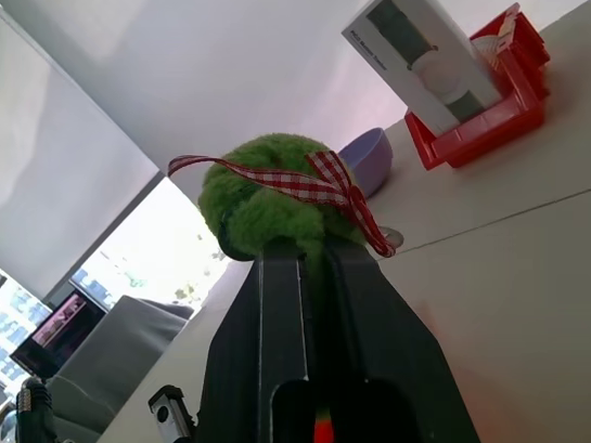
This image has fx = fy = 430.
Do you think pixel 332,203 or pixel 500,142 is closer to the camera? Answer: Pixel 332,203.
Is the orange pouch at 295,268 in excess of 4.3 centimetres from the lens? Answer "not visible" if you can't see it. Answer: not visible
Locate a red-checked ribbon with one point. Answer "not visible" if you can't see it. Answer: 325,183
Checking: how far is pixel 562,226 from pixel 272,216? Use centimetres. No need to be exact. Answer: 26 centimetres.
